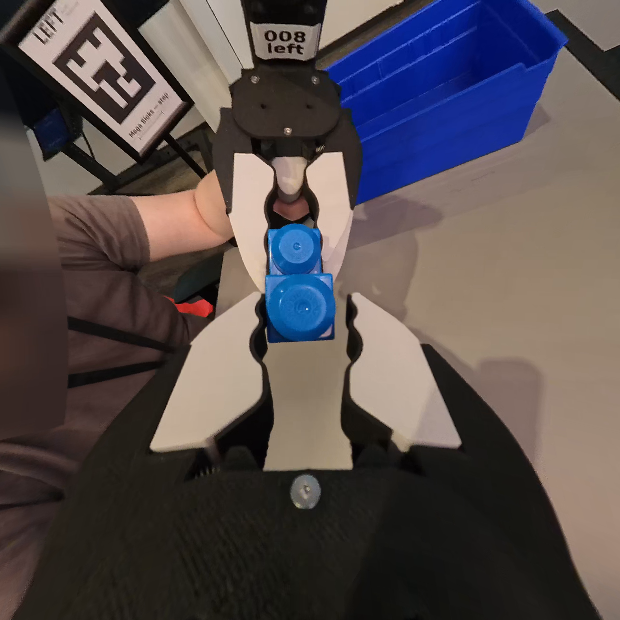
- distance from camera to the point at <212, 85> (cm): 218.8
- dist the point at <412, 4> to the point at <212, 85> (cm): 164.5
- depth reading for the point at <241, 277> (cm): 46.0
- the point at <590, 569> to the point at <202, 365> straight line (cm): 29.9
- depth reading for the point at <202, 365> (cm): 8.4
